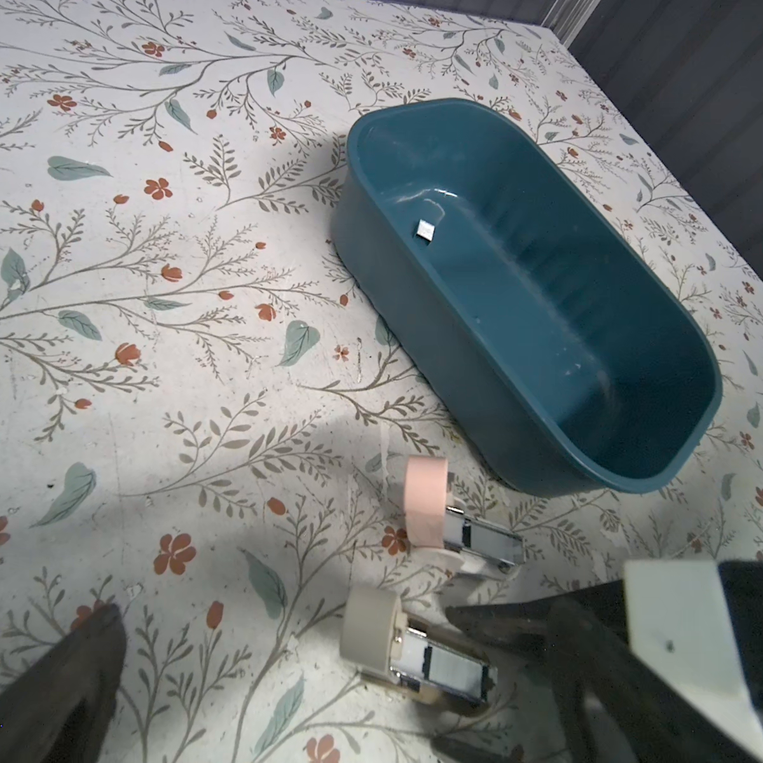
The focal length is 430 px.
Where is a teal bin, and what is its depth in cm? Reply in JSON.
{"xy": [565, 358], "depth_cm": 31.5}
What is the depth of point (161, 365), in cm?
21.7
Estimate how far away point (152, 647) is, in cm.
16.8
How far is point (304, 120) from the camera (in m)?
0.34
